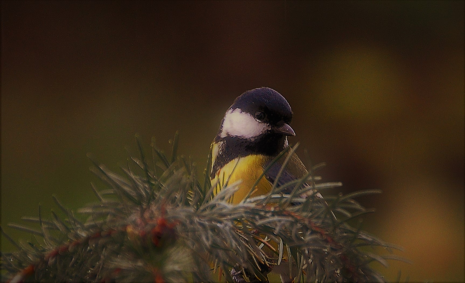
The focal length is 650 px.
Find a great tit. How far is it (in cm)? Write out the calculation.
Position in the image: (254, 144)
Opposite edges: (238, 202), (269, 88)
Size in pixels = sqrt((269 - 238)^2 + (202 - 88)^2) = 118 px
Actual size ≈ 5.0 cm
Distance = focal length * actual size / size in pixels = 650 * 5.0 / 118 = 27.5 cm
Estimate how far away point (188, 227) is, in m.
0.154
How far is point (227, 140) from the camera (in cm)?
27.8
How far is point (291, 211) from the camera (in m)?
0.167
